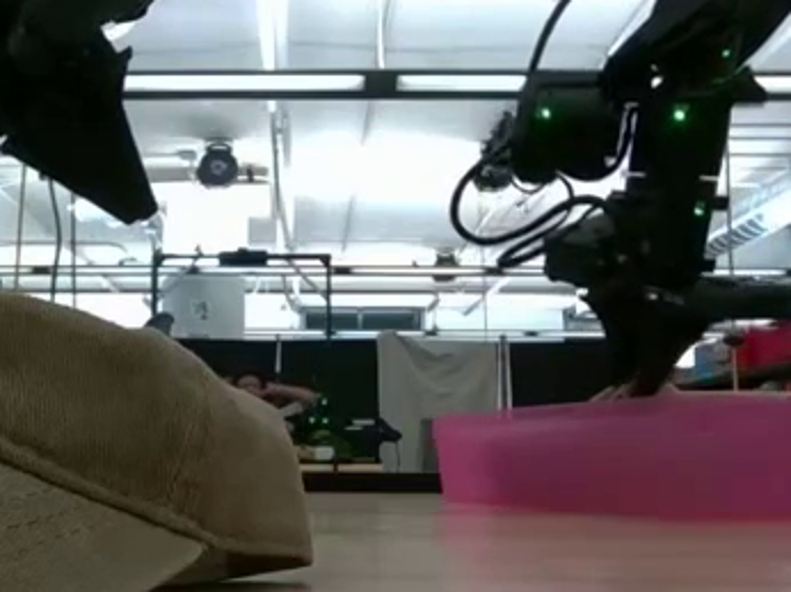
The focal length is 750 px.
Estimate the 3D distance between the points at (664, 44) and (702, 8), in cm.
2.7
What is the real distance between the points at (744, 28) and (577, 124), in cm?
10.8
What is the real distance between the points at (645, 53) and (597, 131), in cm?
5.2
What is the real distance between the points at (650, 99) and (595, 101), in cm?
3.3
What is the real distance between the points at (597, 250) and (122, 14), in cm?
31.4
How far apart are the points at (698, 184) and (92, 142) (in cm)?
37.5
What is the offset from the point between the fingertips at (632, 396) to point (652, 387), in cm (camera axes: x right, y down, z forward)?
0.7, -0.7, -1.7
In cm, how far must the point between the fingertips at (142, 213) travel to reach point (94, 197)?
2.6
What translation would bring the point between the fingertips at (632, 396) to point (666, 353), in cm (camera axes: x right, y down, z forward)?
1.0, -3.1, -3.0
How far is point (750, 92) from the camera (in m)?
0.46
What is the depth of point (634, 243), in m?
0.46
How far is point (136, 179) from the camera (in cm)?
37.2
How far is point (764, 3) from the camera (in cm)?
45.4
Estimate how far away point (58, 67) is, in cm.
32.3
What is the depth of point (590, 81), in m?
0.52
